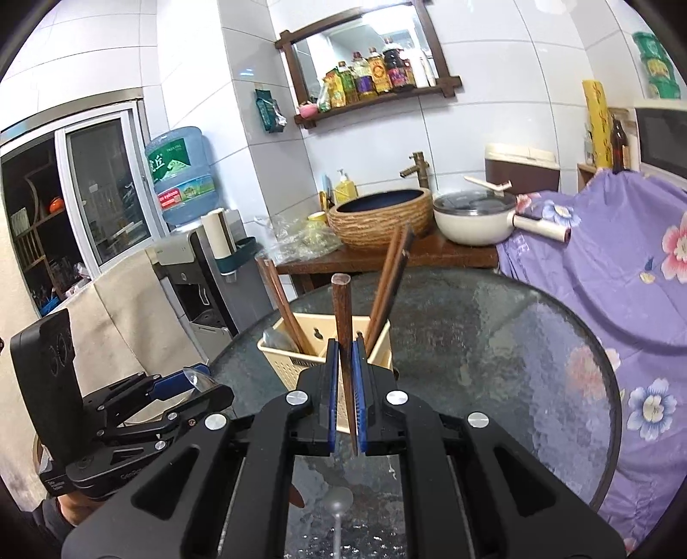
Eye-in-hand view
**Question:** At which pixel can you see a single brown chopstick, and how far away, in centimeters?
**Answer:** 344,327, 12 cm

